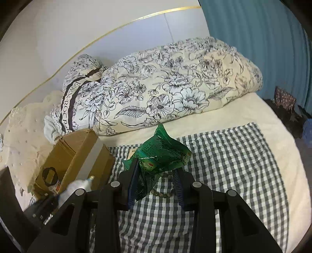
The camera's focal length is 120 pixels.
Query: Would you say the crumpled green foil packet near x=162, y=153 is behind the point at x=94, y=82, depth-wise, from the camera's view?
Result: no
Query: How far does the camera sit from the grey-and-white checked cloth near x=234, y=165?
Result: About 24.1 centimeters from the camera.
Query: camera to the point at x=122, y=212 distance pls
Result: About 25.5 centimeters.
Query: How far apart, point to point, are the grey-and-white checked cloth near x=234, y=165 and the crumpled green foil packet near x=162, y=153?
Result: I'd say 23.8 centimeters.
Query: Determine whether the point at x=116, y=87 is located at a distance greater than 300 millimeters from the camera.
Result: yes
